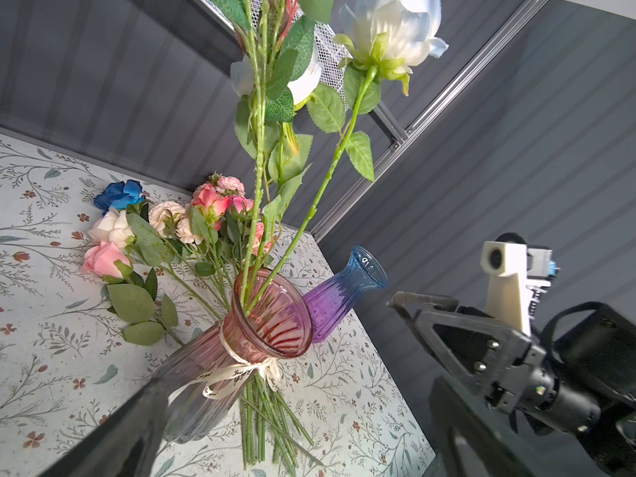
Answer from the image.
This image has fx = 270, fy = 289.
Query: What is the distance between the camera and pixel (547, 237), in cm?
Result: 68.0 cm.
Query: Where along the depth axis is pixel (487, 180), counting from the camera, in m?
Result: 0.777 m.
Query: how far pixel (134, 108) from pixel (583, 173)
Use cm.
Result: 99.4 cm.
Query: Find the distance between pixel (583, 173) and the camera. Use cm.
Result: 66.2 cm.
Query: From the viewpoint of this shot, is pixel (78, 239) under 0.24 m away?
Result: No.
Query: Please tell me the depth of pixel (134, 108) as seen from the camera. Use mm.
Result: 506 mm.
